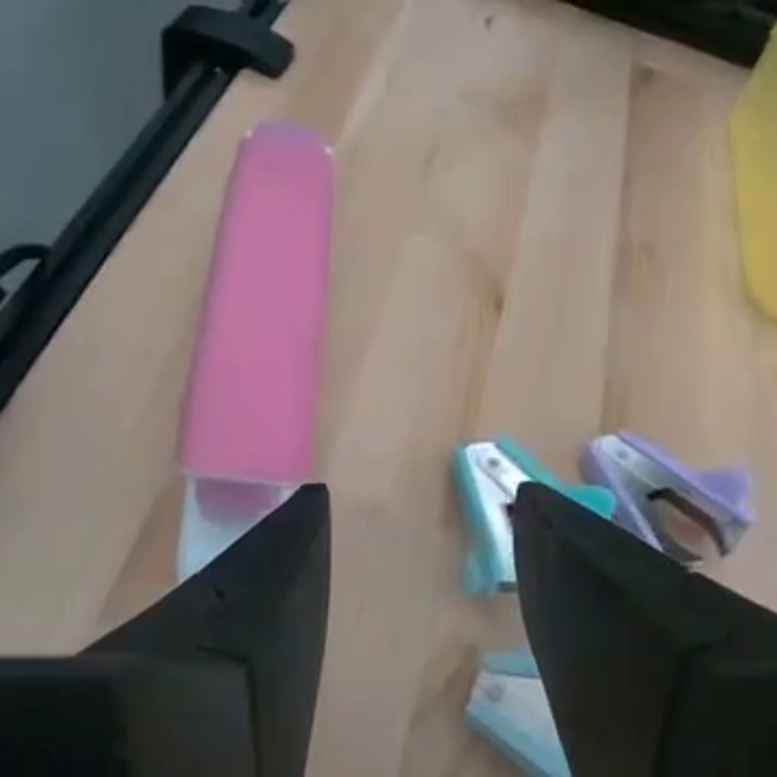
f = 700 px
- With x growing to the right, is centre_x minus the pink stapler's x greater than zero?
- Yes.
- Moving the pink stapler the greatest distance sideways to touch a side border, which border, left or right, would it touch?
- Right.
